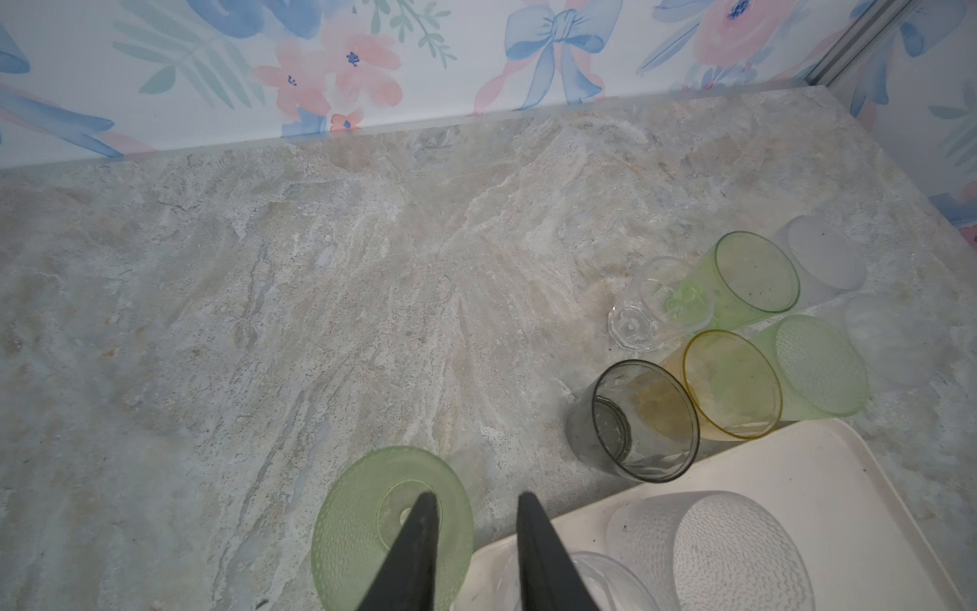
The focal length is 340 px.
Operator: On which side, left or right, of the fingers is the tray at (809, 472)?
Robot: Right.
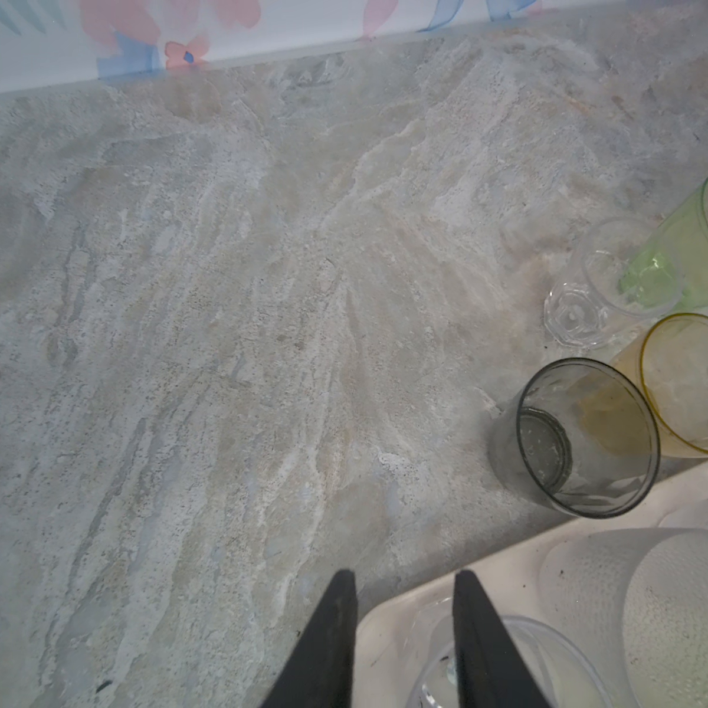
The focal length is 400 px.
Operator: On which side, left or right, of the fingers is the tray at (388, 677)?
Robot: Left.
